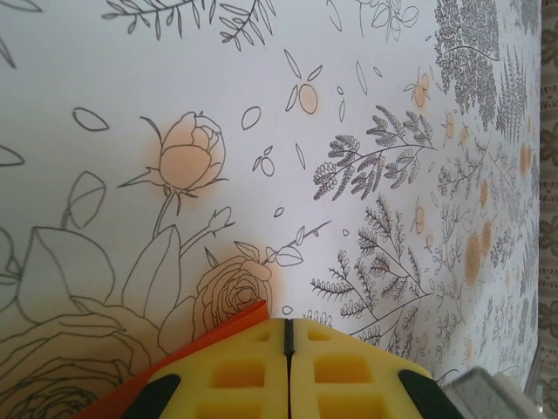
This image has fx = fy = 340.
the paper at 222,332 less than 5 cm from the end effector fingertips
Yes or no?
Answer: yes
